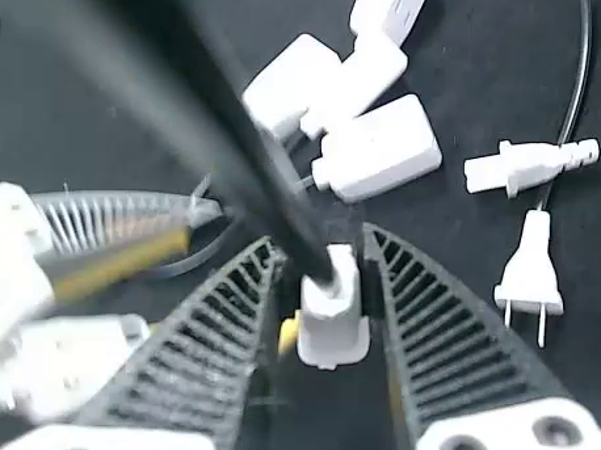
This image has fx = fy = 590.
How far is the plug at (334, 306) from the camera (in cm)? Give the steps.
True size ≈ 1.2 cm
Edges: (301, 306), (361, 306)
Size in pixels = 361 - 301 = 60 px
Depth = focal length · true size / size in pixels = 590 · 1.2 / 60 = 11.8 cm
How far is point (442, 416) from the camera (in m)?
0.081
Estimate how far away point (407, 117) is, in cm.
25.9
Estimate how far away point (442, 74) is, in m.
0.292
